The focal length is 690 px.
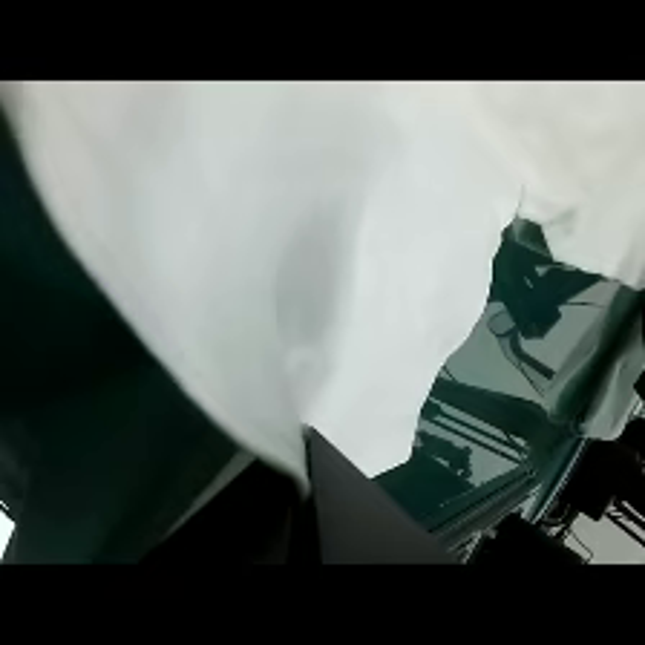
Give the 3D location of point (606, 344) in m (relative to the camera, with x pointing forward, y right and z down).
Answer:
(0.700, 0.309, 0.011)

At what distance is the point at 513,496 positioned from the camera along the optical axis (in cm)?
65.5

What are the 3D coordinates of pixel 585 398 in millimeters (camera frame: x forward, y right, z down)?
(740, 305, 70)

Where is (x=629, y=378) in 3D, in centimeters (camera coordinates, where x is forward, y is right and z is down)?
(74.3, 35.3, 4.8)

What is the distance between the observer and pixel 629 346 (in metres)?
0.730

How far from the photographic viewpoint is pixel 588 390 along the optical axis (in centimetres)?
73.9

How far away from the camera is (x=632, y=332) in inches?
28.68

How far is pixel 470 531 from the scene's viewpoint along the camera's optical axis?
0.554m

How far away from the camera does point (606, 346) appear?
70.7 cm

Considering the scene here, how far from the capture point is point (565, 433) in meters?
0.771

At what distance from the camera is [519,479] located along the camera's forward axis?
0.680m

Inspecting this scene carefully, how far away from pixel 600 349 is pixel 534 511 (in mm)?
371

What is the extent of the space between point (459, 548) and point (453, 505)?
0.118 feet

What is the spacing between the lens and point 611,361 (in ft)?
2.400

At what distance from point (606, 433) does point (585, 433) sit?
0.122ft
